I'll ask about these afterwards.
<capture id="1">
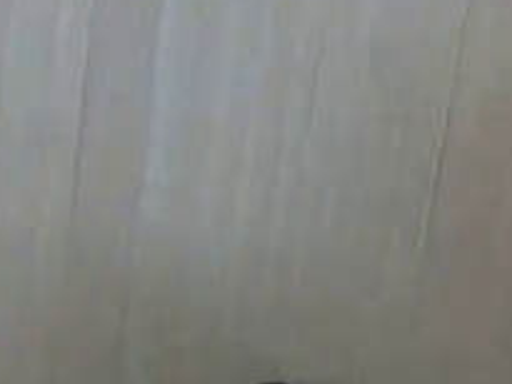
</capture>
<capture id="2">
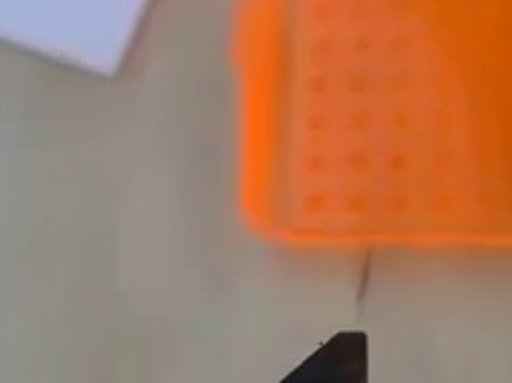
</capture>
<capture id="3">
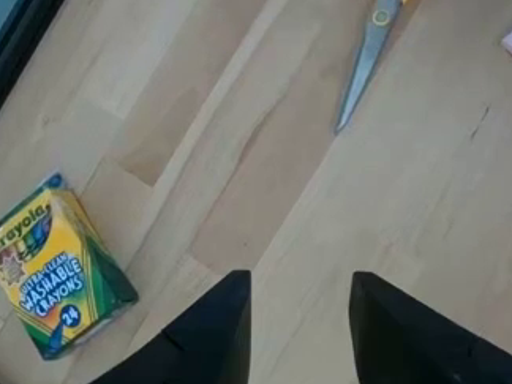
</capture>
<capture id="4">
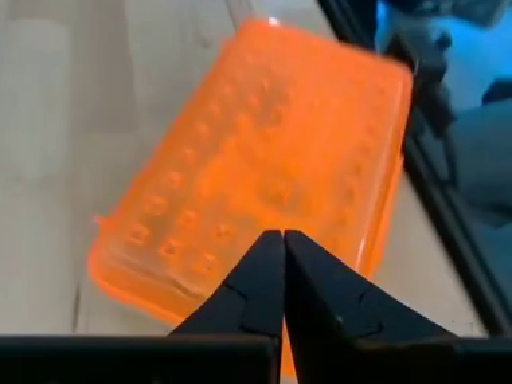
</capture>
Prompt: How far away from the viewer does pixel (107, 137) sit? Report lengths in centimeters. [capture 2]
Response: 35.4cm

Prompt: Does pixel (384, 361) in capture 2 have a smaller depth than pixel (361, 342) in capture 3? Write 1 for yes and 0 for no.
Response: 0

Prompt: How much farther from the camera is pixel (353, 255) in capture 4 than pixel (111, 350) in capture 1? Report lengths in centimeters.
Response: 9.3cm

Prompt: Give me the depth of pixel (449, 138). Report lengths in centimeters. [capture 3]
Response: 33.3cm

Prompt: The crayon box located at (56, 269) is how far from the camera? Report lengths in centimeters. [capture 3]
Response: 34.7cm

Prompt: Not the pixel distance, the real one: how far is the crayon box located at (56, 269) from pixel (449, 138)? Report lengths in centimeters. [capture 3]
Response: 27.7cm

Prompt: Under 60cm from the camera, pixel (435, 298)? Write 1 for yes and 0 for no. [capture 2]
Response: 1

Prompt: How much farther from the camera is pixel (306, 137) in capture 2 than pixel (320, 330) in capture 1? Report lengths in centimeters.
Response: 22.6cm

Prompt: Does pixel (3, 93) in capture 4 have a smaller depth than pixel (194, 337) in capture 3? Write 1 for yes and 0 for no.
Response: 0

